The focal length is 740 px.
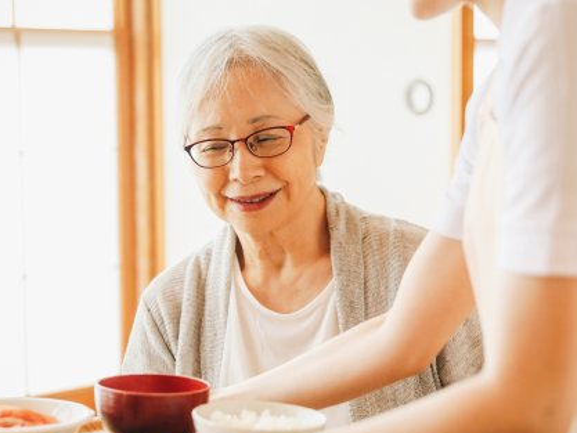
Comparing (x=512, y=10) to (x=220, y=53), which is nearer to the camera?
(x=512, y=10)

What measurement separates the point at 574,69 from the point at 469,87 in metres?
3.00

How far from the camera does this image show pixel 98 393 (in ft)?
3.72

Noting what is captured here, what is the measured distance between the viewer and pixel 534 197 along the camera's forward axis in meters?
0.61

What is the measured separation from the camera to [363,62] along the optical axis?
13.0 feet

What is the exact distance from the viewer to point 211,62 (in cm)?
172

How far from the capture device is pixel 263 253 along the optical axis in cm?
187

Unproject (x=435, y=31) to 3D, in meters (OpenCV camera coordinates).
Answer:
(0.71, -0.90, 3.59)

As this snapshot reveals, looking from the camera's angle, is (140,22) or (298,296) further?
(140,22)

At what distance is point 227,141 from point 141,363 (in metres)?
0.59

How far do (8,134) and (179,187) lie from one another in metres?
0.97

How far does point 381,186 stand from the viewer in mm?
3957

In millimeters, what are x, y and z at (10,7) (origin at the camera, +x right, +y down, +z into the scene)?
(-1454, -1093, 3955)

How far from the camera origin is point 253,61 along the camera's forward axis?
172cm

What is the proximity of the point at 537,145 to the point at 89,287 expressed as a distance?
4.00m

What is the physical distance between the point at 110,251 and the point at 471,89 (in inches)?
89.0

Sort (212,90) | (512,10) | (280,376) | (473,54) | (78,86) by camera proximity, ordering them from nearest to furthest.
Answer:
(512,10) → (280,376) → (212,90) → (473,54) → (78,86)

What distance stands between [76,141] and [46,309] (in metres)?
0.96

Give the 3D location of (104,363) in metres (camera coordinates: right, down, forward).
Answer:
(-1.08, 0.86, 4.38)

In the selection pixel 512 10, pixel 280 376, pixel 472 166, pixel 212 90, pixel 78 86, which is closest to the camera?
pixel 512 10

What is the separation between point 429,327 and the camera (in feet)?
3.53

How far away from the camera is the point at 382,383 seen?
1.17 metres

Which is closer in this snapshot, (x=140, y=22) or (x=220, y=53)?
(x=220, y=53)
